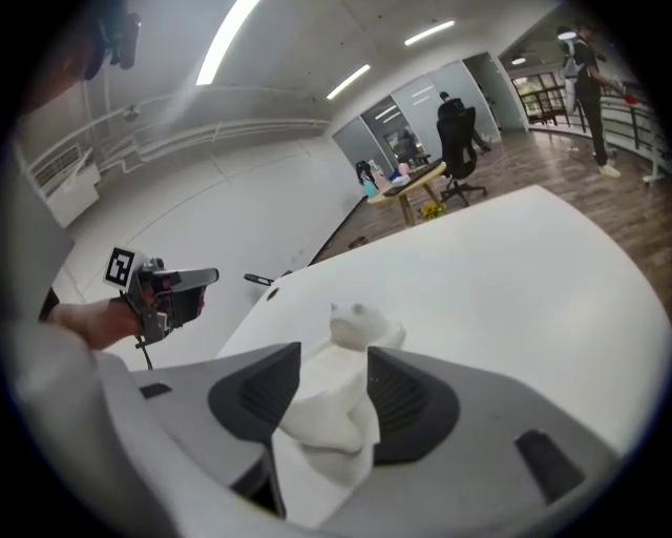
Prompt: Kindly provide the distance between the sink seen at (362, 325) and the point at (317, 246). Round it.
Response: 3.2 meters

Prompt: At what distance from the camera does the point at (317, 246) appear? Round it.
Response: 3.3 meters

Prompt: From where the camera stands, is the sink seen at (362, 325) or the point at (282, 260) closer?
Response: the sink seen at (362, 325)

Prompt: In this picture, how far from the camera is the point at (352, 178)? Round it.
Response: 4.9 meters

Prompt: which one is more distant the point at (454, 307) or the point at (375, 212)
Response: the point at (375, 212)

Prompt: What's the camera depth reading for the point at (442, 178)? Round it.
Response: 2.5 meters

